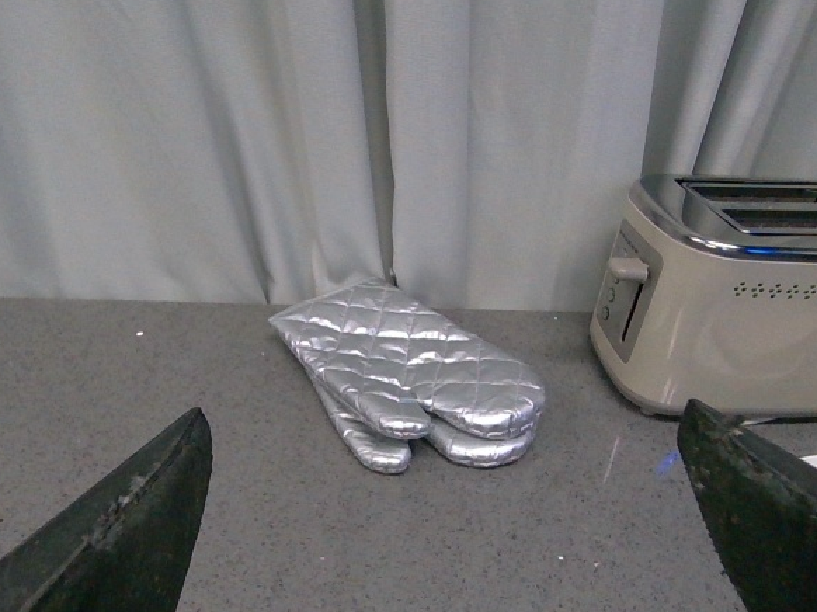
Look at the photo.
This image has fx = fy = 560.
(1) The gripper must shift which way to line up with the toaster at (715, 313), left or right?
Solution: right
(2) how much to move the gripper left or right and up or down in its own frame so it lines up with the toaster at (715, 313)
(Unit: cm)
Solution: 25.4 to the right, 15.2 down
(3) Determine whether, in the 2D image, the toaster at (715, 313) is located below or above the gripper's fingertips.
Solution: above
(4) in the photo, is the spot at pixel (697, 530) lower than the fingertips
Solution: yes
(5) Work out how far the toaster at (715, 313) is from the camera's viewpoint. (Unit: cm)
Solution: 44.5
